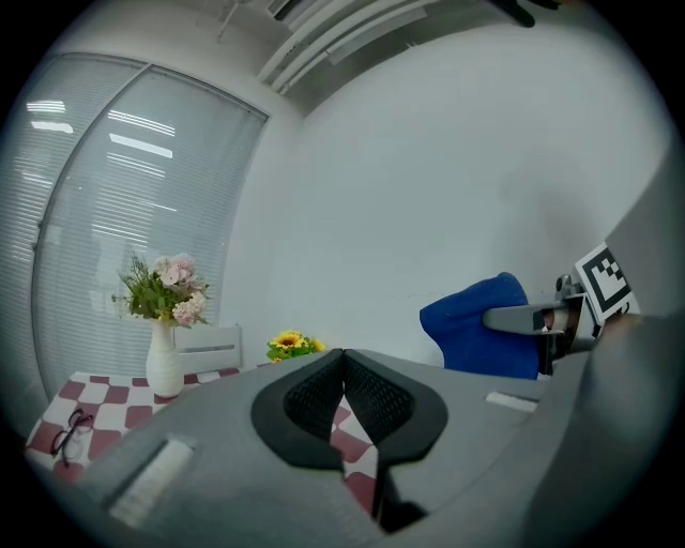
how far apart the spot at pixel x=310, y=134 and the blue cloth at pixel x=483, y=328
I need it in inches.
55.1 inches

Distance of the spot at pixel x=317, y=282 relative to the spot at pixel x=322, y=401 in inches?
22.3 inches

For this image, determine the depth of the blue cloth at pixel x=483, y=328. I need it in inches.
6.2 inches

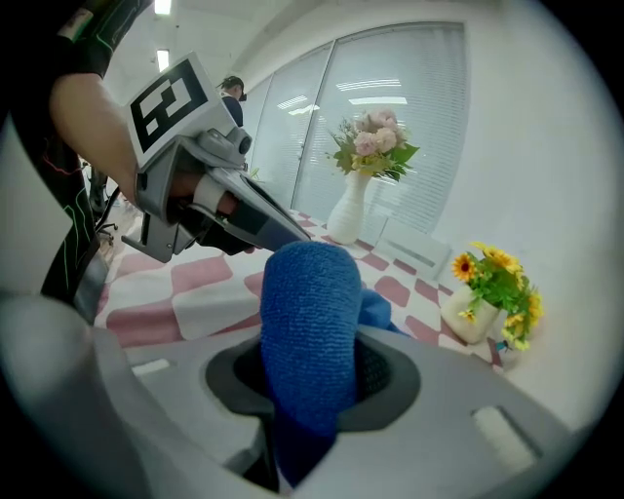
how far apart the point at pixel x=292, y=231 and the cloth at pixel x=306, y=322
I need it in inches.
2.8 inches

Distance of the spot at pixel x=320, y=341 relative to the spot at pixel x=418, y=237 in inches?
30.2 inches

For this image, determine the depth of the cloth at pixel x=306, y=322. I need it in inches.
2.5 inches

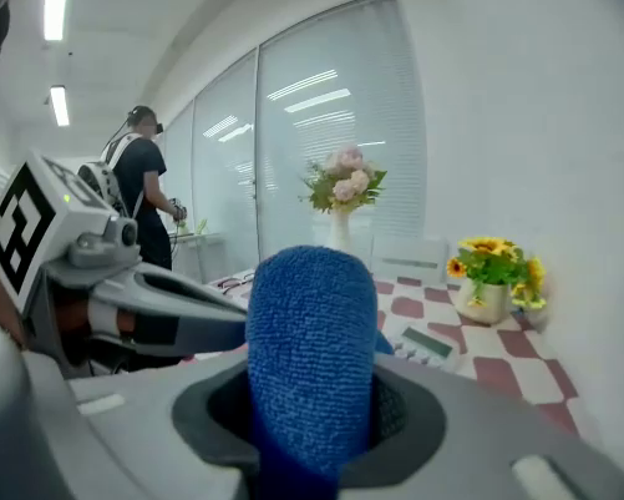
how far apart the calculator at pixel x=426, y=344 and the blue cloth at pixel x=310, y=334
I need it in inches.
9.4 inches

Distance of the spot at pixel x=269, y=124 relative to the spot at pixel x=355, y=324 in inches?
57.3 inches

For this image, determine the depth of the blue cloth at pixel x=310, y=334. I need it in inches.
2.6 inches

